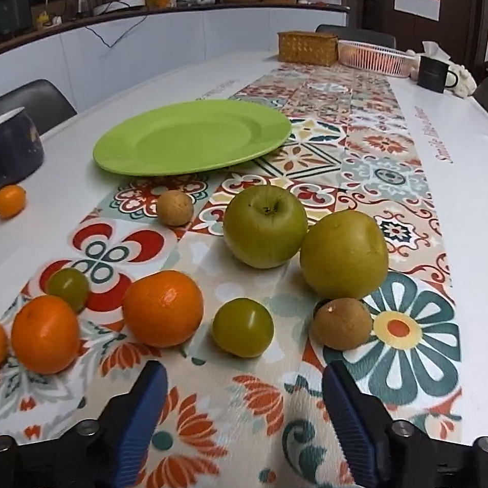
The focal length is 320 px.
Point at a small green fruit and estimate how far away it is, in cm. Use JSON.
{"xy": [243, 327], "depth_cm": 14.3}
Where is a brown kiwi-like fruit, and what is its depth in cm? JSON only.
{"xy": [342, 323], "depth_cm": 14.1}
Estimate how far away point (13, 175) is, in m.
0.30
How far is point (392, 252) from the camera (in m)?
0.20
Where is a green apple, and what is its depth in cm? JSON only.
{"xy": [266, 226], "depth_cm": 16.3}
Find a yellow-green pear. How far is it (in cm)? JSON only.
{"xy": [344, 254], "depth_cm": 14.5}
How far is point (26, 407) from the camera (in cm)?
13.2
